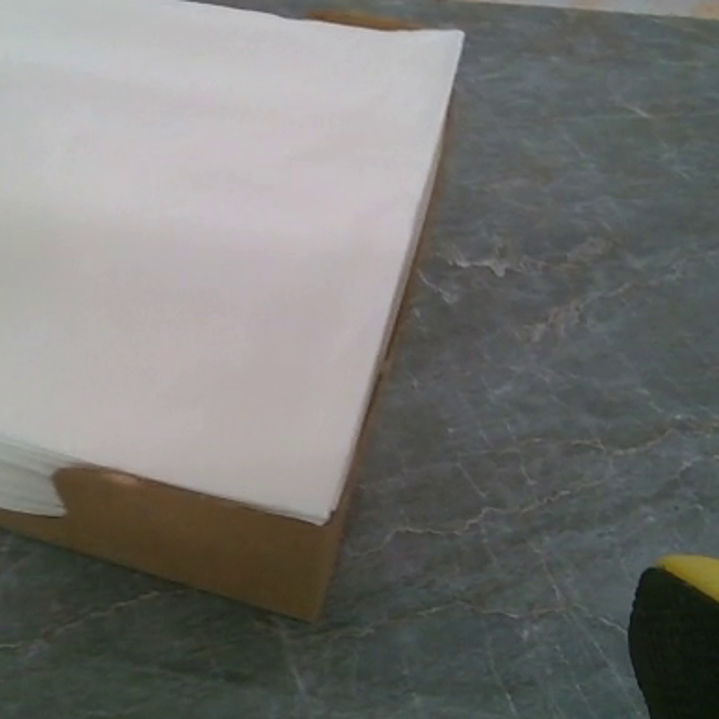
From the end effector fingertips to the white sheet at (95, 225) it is 13 centimeters.
